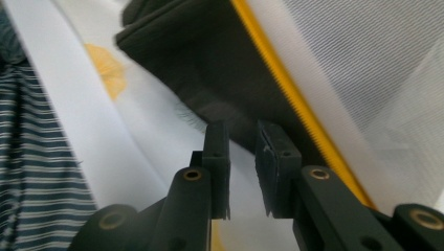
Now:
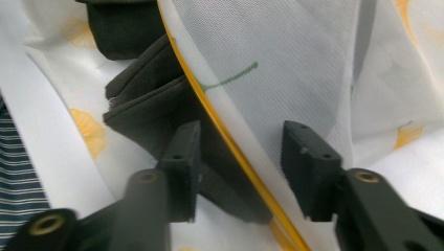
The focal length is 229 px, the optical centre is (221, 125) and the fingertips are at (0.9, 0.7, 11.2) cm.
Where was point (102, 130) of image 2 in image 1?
[120, 69]
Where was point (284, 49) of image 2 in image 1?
out of view
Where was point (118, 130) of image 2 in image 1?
[134, 57]
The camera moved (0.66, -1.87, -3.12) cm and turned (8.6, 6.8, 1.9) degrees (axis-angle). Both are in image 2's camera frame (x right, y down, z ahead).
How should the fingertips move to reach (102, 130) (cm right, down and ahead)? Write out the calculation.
In image 1: (120, 69)
Lens distortion: small
Without the rotation = (120, 69) rotated by (-8.6, -6.8, -1.9) degrees = (87, 106)
Disparity in y = 106 - 130 = -24 px
Pixels from centre = 106 - 125 = -19 px
Depth = (focal length * move down - pixels from centre * move ahead) / disparity = (229 * (-1.87) - (-19) * (-3.12)) / (-24) = (-428.23 - 59.28) / (-24) = -487.51 / (-24) = 20.3 cm
Right of the camera ~ -10.7 cm
Down from the camera ~ 0.4 cm
From the fingertips = (right, down, depth) - fingertips = (-10.7, 0.4, 20.3) - (0.9, 0.7, 11.2) = (-11.6, -0.3, 9.1) cm
Would the fingertips close on that exact spot? no
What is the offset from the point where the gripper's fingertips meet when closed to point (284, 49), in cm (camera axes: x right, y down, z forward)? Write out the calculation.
In image 1: out of view, so can't triangulate
Depth by eye ~ 11.2 cm
Right of the camera = (x - centre x) * depth / focal length = (284 - 221) * 11.2 / 229 = 3.1 cm
Down from the camera = (y - centre y) * depth / focal length = (49 - 125) * 11.2 / 229 = -3.7 cm
From the fingertips = (right, down, depth) - fingertips = (3.1, -3.7, 11.2) - (0.9, 0.7, 11.2) = (2.2, -4.4, 0.0) cm
Would the fingertips close on that exact spot? no
